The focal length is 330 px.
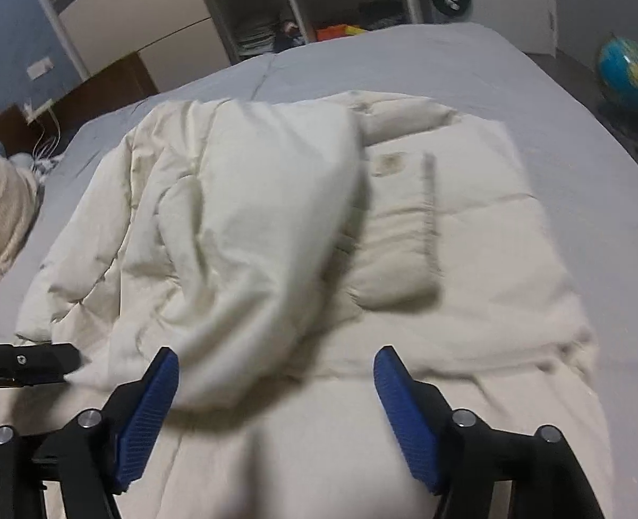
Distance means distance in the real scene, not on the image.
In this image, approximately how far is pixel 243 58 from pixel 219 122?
5.581 ft

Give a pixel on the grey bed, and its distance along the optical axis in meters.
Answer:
(439, 67), 0.520 meters

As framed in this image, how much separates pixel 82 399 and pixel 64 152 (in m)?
1.280

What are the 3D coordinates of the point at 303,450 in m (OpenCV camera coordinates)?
(-0.006, 0.100, 0.151)

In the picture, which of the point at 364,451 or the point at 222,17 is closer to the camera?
the point at 364,451

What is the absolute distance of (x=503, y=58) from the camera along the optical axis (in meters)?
0.519

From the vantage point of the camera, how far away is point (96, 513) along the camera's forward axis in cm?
3.6

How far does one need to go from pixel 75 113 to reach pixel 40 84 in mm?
530

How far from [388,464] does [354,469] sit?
0.055 ft

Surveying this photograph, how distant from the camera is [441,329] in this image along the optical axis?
16.8 centimetres

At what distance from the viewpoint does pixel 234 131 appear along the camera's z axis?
0.723 ft

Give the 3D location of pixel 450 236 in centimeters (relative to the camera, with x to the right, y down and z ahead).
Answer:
(8.6, -1.5, 20.1)

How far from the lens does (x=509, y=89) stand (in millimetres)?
423

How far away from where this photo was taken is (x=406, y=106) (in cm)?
28.4

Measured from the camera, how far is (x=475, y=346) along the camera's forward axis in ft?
0.522

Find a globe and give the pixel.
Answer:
(624, 67)

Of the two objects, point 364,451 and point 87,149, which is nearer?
point 364,451

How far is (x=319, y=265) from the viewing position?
174 millimetres

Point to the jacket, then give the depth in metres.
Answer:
(492,254), 0.183 metres

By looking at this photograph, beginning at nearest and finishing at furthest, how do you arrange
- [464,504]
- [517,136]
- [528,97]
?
[464,504]
[517,136]
[528,97]
